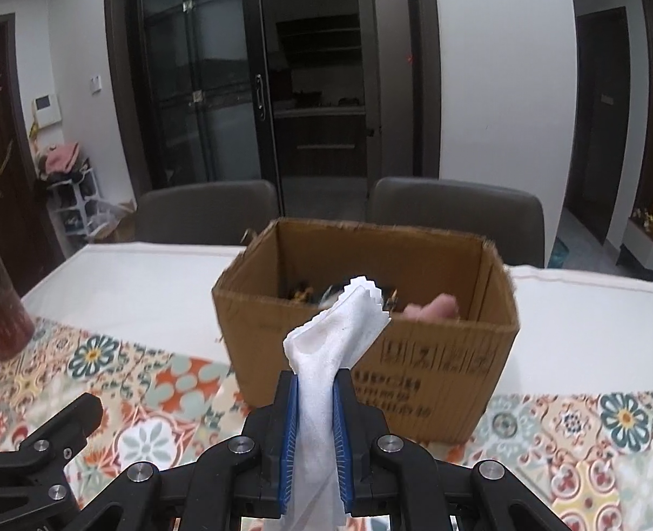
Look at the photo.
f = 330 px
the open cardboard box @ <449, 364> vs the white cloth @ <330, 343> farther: The open cardboard box.
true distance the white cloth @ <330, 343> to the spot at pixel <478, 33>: 53.4 inches.
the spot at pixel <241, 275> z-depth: 11.7 inches.
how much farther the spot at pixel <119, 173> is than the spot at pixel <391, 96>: 8.7 inches.
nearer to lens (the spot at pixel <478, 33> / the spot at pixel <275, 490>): The spot at pixel <275, 490>.
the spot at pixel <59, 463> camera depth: 3.0 inches.
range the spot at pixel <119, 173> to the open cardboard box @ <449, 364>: 76.7 inches.
